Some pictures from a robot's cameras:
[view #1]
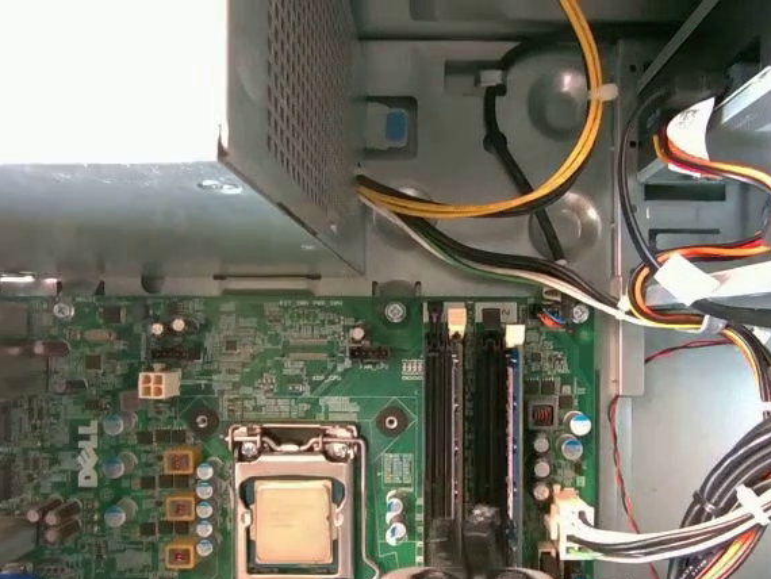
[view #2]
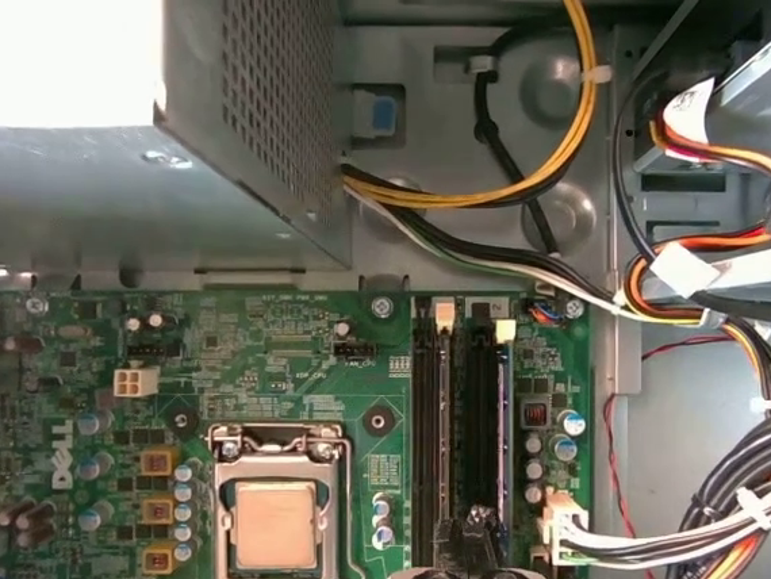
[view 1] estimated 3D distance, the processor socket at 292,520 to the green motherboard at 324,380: 2 in.
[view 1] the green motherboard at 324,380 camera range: 8 in.
